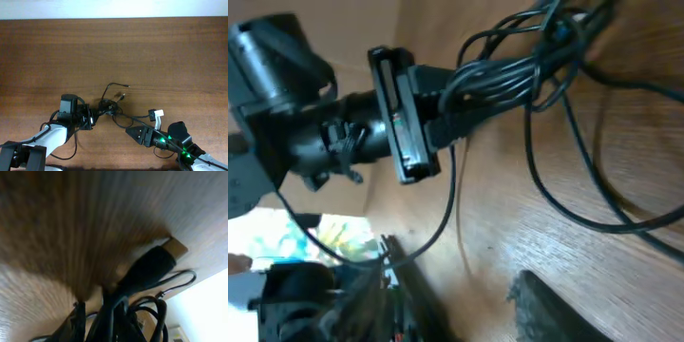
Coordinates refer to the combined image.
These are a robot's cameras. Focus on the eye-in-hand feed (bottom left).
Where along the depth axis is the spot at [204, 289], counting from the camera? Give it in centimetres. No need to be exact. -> 64 centimetres
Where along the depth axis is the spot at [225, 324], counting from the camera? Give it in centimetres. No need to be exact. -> 60 centimetres
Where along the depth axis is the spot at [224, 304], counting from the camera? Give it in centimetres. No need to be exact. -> 59 centimetres
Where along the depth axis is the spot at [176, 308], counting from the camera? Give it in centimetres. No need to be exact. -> 83 centimetres
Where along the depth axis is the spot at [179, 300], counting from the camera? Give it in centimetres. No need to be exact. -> 78 centimetres
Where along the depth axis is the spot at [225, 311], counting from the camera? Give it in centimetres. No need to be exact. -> 59 centimetres
